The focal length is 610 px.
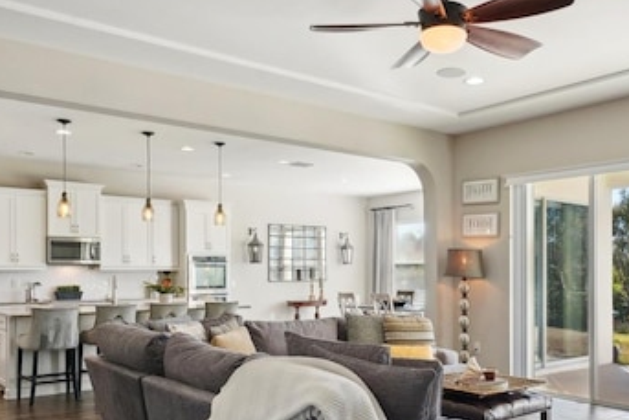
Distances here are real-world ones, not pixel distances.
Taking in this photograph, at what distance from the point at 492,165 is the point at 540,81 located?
5.48 feet

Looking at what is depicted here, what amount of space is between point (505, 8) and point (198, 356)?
8.01 ft

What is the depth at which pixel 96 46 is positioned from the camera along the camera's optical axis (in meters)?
4.81

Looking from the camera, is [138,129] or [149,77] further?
[138,129]

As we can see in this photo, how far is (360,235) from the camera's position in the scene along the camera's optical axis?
13.2 metres

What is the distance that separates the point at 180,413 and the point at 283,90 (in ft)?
10.7

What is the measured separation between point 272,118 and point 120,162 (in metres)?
4.62

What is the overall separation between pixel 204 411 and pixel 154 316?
15.5 ft

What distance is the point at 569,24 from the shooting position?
4.14 metres

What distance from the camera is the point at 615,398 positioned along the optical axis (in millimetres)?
5727

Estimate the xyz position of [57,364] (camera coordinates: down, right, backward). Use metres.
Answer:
(1.77, -2.88, -7.20)

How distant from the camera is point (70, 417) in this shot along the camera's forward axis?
585cm

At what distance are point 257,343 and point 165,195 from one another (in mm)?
6082

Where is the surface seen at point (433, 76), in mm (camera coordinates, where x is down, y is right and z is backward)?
(-1136, 1037, -5285)

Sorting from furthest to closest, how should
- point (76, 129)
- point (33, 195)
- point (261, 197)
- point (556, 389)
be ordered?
point (261, 197), point (33, 195), point (76, 129), point (556, 389)

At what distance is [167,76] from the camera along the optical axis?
5.36 metres

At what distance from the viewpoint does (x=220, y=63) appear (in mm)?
5075

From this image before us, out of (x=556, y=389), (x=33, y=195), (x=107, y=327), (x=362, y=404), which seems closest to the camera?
(x=362, y=404)

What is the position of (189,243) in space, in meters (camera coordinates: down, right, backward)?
(0.59, -2.06, -10.65)

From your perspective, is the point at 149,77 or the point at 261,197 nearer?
the point at 149,77

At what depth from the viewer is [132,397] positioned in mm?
3930

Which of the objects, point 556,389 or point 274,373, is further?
point 556,389

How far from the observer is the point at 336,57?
4909 millimetres
